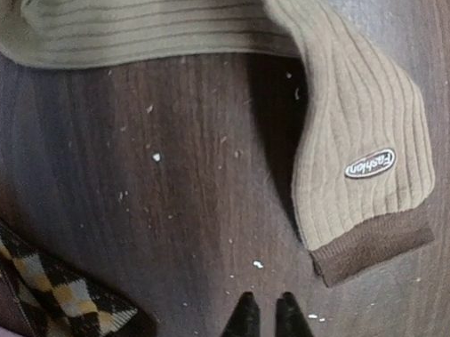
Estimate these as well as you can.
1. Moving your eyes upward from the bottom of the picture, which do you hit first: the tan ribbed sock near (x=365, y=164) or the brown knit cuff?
The brown knit cuff.
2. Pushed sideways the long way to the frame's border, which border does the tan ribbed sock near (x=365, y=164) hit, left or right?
Left.
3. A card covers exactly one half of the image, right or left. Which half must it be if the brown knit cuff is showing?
Left.
